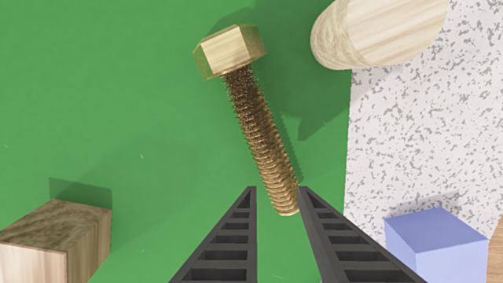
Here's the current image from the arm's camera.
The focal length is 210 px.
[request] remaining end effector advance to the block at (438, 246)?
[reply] 0.6 in
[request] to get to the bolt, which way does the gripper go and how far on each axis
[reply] left: 0.5 in, up: 1.5 in and forward: 0.8 in
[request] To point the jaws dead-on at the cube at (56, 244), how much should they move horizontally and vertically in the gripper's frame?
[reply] left: 4.7 in and down: 1.4 in
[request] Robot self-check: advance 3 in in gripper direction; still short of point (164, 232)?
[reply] no
